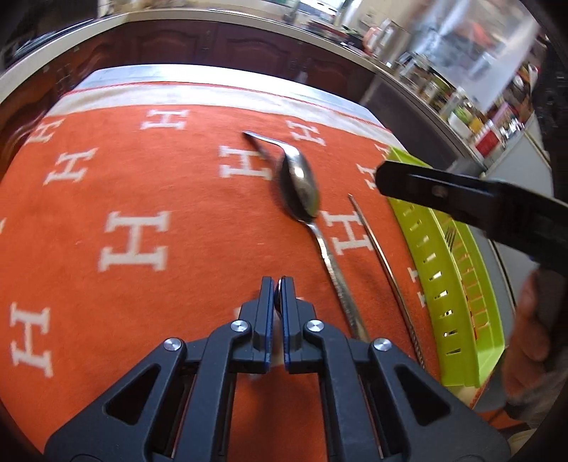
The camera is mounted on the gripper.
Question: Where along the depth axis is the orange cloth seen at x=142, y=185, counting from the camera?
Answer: 0.145 meters

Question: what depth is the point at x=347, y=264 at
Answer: 0.171 meters

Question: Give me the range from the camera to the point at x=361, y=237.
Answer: 0.194 meters

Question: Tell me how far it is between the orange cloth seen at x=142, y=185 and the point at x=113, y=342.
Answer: 0.116 meters

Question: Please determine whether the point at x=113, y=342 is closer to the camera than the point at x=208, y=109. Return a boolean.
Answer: True

